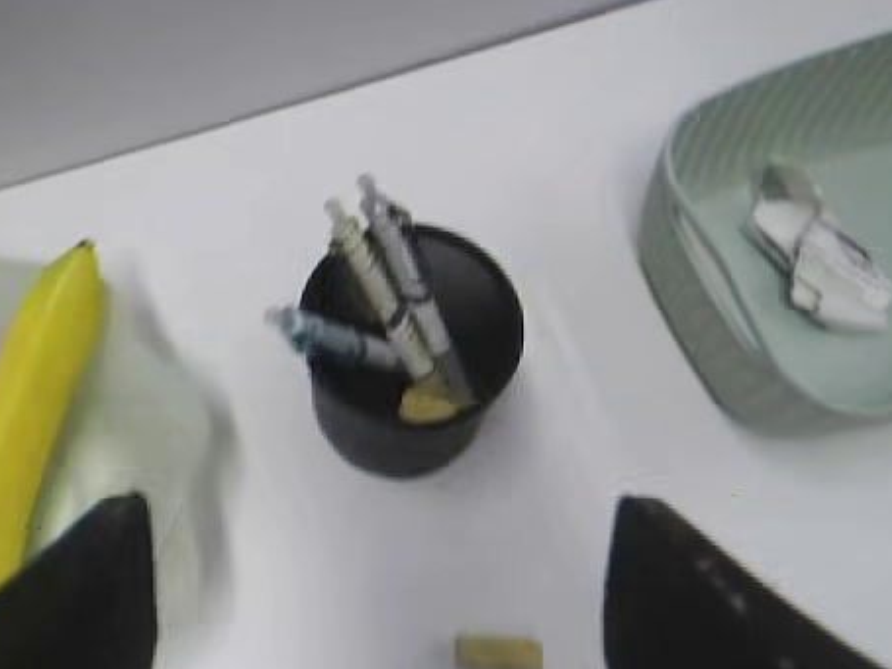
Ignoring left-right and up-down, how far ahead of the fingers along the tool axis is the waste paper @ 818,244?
325 mm
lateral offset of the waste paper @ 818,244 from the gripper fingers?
right: 206 mm
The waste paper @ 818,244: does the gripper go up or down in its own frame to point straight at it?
down
